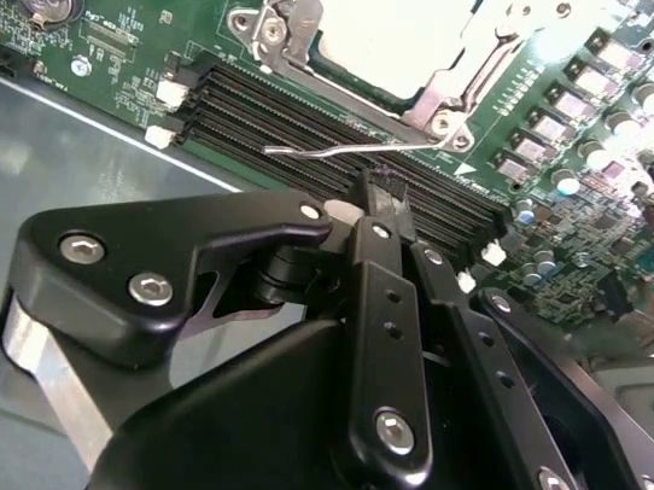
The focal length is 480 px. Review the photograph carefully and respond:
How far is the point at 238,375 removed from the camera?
72 millimetres

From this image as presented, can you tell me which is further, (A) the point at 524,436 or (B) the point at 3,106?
(B) the point at 3,106

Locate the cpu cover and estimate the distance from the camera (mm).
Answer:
(441, 100), 169 mm

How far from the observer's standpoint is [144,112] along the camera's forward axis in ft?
0.650

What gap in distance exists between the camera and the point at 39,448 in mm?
119

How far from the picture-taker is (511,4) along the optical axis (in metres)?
0.147

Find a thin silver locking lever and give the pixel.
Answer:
(315, 153)

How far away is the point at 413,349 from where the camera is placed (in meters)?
0.083

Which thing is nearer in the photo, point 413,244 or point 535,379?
point 535,379

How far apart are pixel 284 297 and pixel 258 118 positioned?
9.8 cm

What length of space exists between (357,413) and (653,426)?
15.8 centimetres

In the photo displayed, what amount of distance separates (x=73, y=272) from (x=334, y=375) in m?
0.043

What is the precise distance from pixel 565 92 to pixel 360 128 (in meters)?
0.075

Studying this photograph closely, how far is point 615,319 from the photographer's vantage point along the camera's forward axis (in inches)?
8.14

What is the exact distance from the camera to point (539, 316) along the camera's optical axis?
0.245m

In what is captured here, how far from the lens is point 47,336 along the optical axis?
0.072m

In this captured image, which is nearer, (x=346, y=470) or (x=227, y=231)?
(x=346, y=470)

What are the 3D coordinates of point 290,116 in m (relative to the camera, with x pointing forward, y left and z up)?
(0.186, 0.014, 0.050)

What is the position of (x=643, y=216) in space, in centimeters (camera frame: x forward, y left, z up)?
(19.5, -13.2, 1.2)
